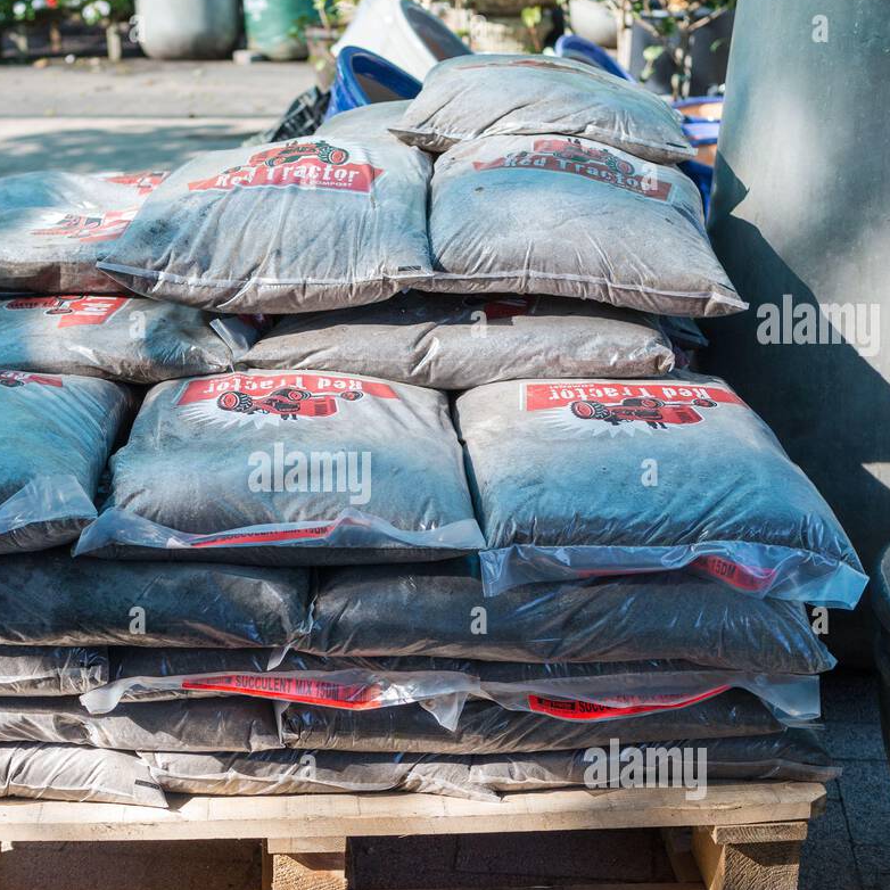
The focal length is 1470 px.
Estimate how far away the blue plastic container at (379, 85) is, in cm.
545.7
